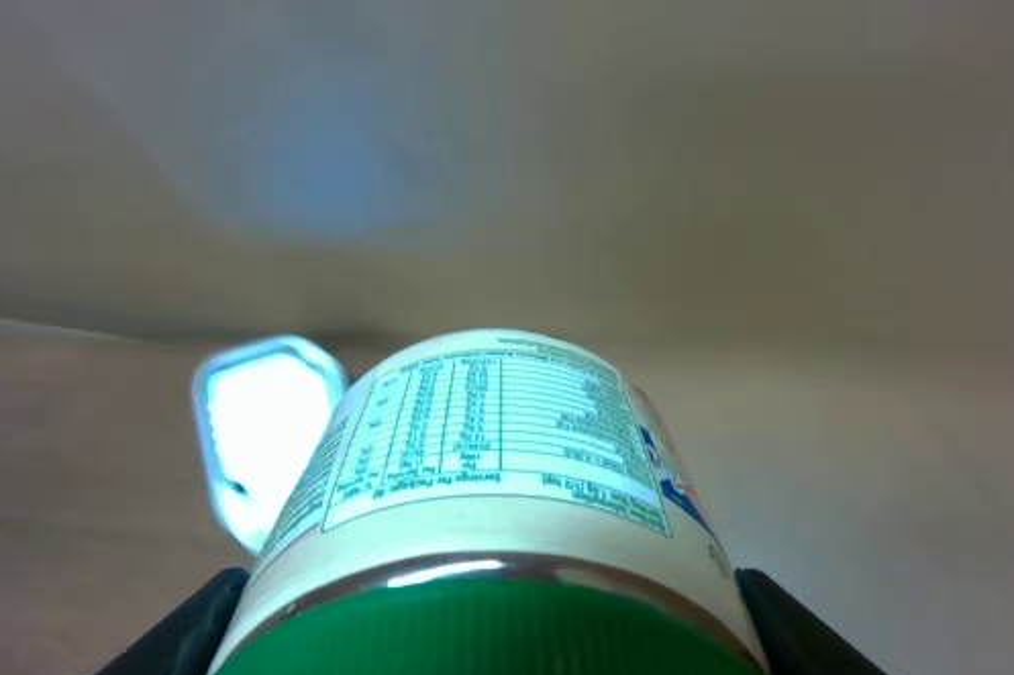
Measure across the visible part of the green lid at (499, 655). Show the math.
Physical size ≈ 5.0 cm
Edges: (233, 655), (735, 655)
Size in the image = 735 - 233 = 502 px
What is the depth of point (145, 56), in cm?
30.8
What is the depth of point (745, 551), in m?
0.400
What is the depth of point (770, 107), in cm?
27.7
